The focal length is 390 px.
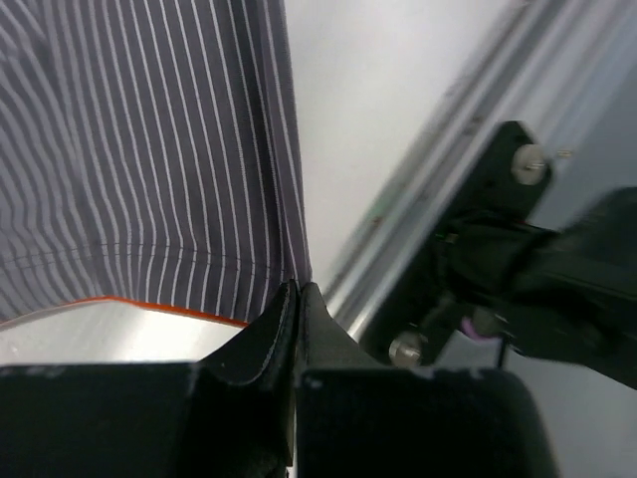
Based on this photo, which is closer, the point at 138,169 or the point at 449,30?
the point at 138,169

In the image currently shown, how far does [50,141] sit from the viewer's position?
0.174m

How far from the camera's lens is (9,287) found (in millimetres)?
171

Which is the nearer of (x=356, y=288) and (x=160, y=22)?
(x=160, y=22)

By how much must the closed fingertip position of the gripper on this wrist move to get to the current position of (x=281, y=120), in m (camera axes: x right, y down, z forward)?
(-0.011, -0.069, 0.020)

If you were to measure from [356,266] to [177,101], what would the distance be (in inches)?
5.71

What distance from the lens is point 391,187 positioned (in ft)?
0.833

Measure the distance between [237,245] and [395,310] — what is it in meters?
0.135

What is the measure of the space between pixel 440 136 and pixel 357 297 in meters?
0.122

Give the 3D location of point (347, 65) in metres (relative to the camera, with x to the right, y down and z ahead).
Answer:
(0.017, -0.100, 0.222)

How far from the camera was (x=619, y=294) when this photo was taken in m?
0.153

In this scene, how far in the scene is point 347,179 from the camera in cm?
23.8

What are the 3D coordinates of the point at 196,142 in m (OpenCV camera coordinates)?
(-0.059, -0.047, 0.189)

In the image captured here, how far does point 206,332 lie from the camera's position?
22.4cm

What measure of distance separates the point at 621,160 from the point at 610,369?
26.4 centimetres

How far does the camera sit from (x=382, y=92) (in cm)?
23.4

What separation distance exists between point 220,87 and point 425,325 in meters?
0.203

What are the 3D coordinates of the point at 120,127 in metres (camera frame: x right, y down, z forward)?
(-0.094, -0.053, 0.183)

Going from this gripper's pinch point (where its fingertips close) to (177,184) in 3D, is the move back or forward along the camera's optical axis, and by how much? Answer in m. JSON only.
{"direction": "forward", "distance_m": 0.042}

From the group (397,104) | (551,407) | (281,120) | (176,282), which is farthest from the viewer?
(551,407)

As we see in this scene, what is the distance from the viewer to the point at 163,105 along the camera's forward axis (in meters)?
0.185

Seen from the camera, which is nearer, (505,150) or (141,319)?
(141,319)

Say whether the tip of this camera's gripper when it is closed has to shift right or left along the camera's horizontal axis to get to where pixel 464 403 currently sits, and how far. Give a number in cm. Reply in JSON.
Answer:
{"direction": "right", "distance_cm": 1.7}

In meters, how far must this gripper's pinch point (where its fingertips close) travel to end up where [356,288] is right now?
0.121

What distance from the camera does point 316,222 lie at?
0.775 feet

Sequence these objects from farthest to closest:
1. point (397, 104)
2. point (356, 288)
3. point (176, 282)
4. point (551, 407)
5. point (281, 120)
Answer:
point (551, 407)
point (356, 288)
point (397, 104)
point (176, 282)
point (281, 120)

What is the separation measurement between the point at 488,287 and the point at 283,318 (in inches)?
6.58
